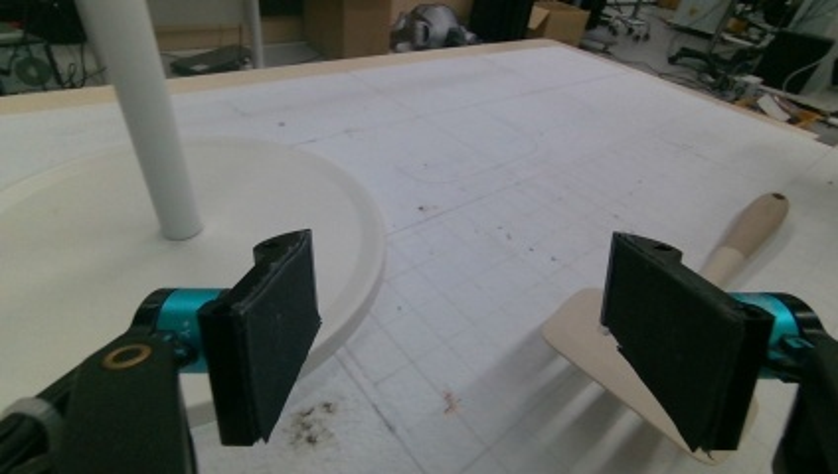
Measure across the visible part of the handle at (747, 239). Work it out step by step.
Physical span ≈ 2.1 cm
Edges: (732, 225), (756, 248)
Span in pixels = sqrt((756 - 732)^2 + (248 - 225)^2) = 33 px
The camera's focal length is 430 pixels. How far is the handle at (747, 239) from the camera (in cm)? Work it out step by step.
Distance = focal length * physical span / span in pixels = 430 * 2.1 / 33 = 27.4 cm
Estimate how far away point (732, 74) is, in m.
3.223
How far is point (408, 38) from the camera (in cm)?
258.0
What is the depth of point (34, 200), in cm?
22.9
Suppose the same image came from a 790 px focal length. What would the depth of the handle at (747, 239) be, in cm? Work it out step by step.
Distance = focal length * physical span / span in pixels = 790 * 2.1 / 33 = 50.3 cm
